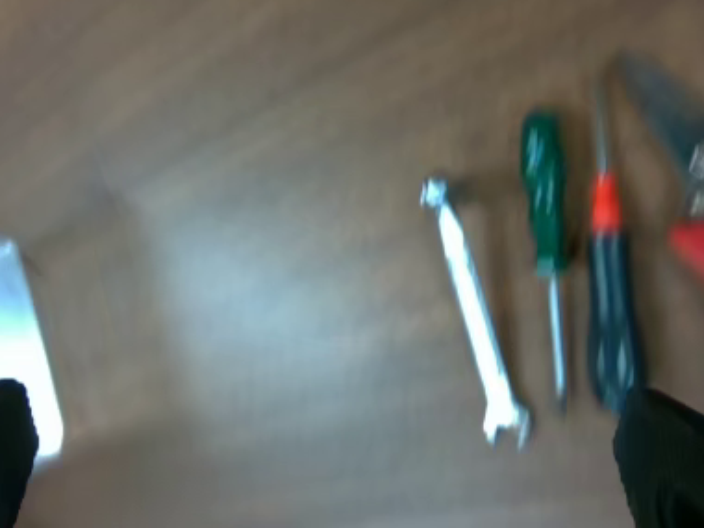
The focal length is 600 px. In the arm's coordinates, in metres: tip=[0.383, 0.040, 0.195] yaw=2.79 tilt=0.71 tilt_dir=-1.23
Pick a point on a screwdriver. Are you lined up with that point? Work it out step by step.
Screwdriver: at (541, 156)
Where the gripper would land if lowered straight down: (544, 306)
Offset right in the picture ≈ 0.004 m
Offset up in the picture ≈ 0.068 m
Picture right, in the arm's axes = (cos(yaw), sin(yaw)) = (cos(2.79), sin(2.79)) = (-0.939, 0.344)
Picture up, in the arm's axes = (-sin(yaw), cos(yaw)) = (-0.344, -0.939)
Move = offset right × picture right + offset up × picture up = 0.004 × (-0.939, 0.344) + 0.068 × (-0.344, -0.939) = (-0.027, -0.062) m
New position = tip + move = (0.383, 0.040) + (-0.027, -0.062) = (0.356, -0.022) m
Distance to move = √((-0.027)² + (-0.062)²) = 0.068 m
Lined up (within 0.02 m)? 0.068 ≥ 0.02, so no
